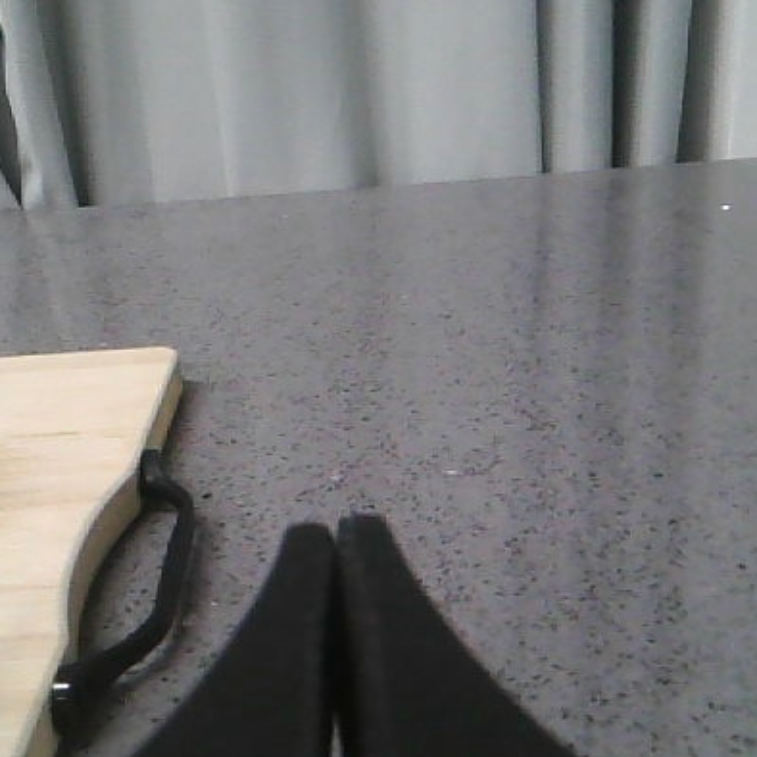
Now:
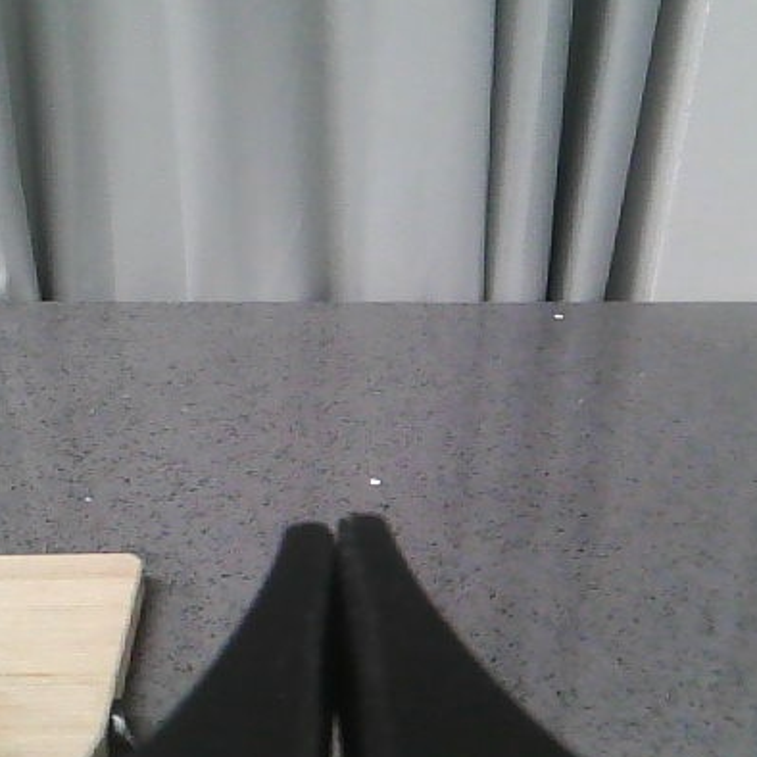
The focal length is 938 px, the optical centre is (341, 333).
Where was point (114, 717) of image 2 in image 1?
[146, 463]
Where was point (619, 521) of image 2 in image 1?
[715, 308]
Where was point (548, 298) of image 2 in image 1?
[615, 165]
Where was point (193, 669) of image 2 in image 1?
[237, 441]
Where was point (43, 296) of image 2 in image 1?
[80, 203]
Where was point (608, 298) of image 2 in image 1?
[680, 160]
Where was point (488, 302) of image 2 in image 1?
[549, 173]
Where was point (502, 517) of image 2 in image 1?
[579, 315]
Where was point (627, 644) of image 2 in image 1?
[738, 395]
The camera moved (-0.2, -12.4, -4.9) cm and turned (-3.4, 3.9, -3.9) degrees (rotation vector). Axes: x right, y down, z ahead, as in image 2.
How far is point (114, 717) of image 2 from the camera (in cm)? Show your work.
Match in image 1: (146, 463)
Lens distortion: small
Corrected for the turn = (146, 463) rotated by (3.4, -3.9, 3.9) degrees = (73, 393)
Shift in y = 393 - 717 = -324 px
Pixels from centre = 393 - 333 = 60 px
Depth = (focal length * move down - pixels from centre * move ahead) / shift = (938 * (-12.4) - 60 * (-4.9)) / (-324) = (-11631.2 - (-294)) / (-324) = -11337.2 / (-324) = 35.0 cm
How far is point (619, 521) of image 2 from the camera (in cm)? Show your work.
Match in image 1: (715, 308)
Lens distortion: small
Corrected for the turn = (715, 308) rotated by (3.4, -3.9, 3.9) degrees = (646, 276)
Shift in y = 276 - 521 = -245 px
Pixels from centre = 276 - 333 = -57 px
Depth = (focal length * move down - pixels from centre * move ahead) / shift = (938 * (-12.4) - (-57) * (-4.9)) / (-245) = (-11631.2 - 279.3) / (-245) = -11910.5 / (-245) = 48.6 cm
